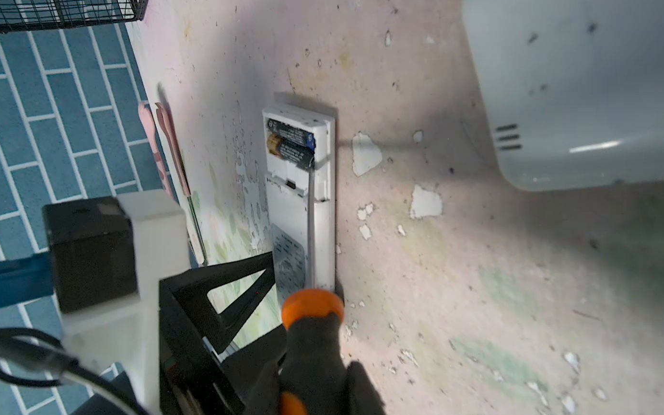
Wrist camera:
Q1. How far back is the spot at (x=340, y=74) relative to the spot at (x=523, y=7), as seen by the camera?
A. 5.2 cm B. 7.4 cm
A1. B

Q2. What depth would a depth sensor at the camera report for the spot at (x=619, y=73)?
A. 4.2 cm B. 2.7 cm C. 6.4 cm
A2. C

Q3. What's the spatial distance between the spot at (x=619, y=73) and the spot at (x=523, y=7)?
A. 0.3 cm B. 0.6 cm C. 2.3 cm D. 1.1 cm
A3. C

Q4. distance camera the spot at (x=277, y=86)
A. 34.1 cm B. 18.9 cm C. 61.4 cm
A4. B

